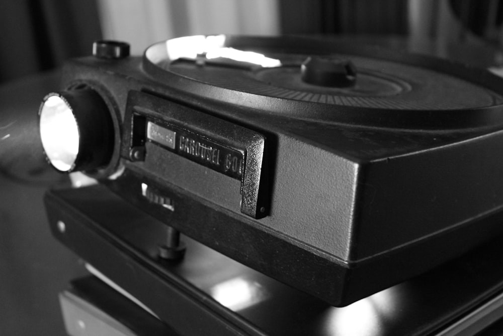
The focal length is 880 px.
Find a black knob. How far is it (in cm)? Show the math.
Pixel: (328, 72)
Opposite edges: (301, 69), (355, 75)
Apparent span = sqrt((355 - 301)^2 + (75 - 69)^2) = 54 px
Real span ≈ 4.5 cm
Depth = focal length * real span / apparent span = 880 * 4.5 / 54 = 73.3 cm
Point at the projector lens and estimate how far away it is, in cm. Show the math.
Pixel: (77, 130)
Opposite edges: (63, 91), (90, 171)
Apparent span = sqrt((90 - 63)^2 + (171 - 91)^2) = 84 px
Real span ≈ 6.8 cm
Depth = focal length * real span / apparent span = 880 * 6.8 / 84 = 71.2 cm
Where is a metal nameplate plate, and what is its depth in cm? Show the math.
Pixel: (199, 143)
Opposite edges: (126, 107), (267, 179)
Apparent span = sqrt((267 - 126)^2 + (179 - 107)^2) = 158 px
Real span ≈ 11.4 cm
Depth = focal length * real span / apparent span = 880 * 11.4 / 158 = 63.5 cm
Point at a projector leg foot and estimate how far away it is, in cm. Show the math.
Pixel: (172, 246)
Opposite edges: (171, 260), (173, 228)
Apparent span = sqrt((173 - 171)^2 + (260 - 228)^2) = 32 px
Real span ≈ 2.5 cm
Depth = focal length * real span / apparent span = 880 * 2.5 / 32 = 68.8 cm
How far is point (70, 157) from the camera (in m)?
0.71
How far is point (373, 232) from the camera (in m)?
0.57
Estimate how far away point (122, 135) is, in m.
0.70
